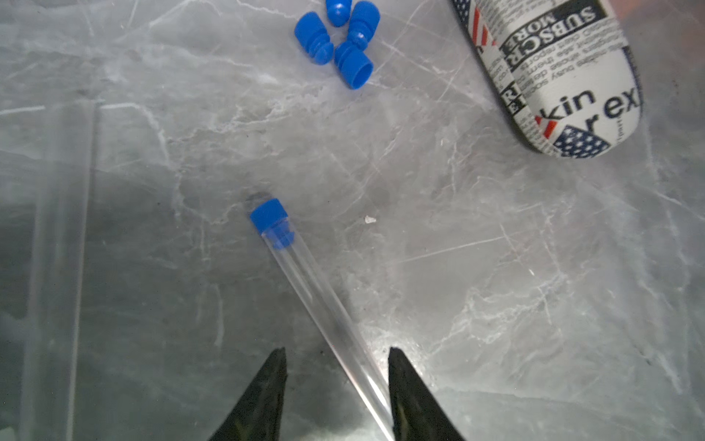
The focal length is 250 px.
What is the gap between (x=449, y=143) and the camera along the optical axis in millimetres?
146

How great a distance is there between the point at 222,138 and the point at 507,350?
18.4 centimetres

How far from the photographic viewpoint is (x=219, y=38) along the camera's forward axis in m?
0.134

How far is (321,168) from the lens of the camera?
132 millimetres

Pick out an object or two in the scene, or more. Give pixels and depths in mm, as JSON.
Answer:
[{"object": "stoppered test tube", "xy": [317, 298], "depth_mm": 123}]

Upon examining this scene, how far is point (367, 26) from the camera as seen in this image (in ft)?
0.444

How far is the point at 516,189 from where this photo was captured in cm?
14.8

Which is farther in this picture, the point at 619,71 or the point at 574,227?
the point at 574,227

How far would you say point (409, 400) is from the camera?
0.068 meters

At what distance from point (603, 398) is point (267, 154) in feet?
0.733

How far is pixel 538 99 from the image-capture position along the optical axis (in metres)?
0.129

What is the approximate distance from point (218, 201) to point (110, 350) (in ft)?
0.246

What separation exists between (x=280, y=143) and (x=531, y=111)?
13.7 cm

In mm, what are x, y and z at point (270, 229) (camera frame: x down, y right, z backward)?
(4, -32, -112)

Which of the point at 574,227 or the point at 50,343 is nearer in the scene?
the point at 50,343

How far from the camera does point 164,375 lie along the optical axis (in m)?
0.109

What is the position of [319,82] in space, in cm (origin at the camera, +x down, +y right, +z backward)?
(-7.3, -1.2, -13.9)

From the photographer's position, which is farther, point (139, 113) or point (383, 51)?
point (383, 51)
